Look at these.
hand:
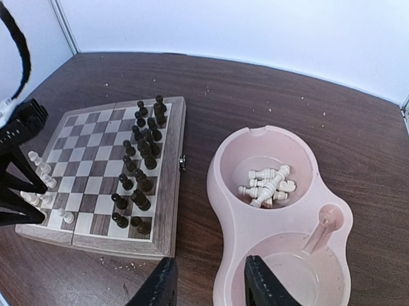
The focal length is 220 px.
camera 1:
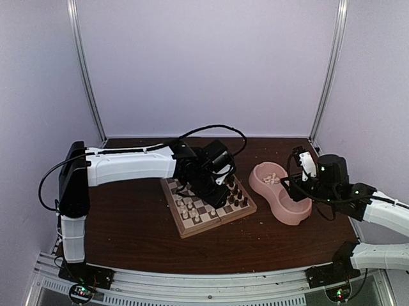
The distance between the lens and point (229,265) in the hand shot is twenty centimetres.
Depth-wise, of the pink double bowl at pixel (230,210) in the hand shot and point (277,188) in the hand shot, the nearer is the pink double bowl at pixel (230,210) in the hand shot.
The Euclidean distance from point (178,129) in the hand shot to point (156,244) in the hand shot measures nineteen centimetres.
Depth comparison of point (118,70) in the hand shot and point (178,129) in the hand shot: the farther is point (118,70) in the hand shot.
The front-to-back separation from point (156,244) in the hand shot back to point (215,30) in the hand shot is twenty-six centimetres.
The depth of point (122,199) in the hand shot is twenty-seven centimetres.
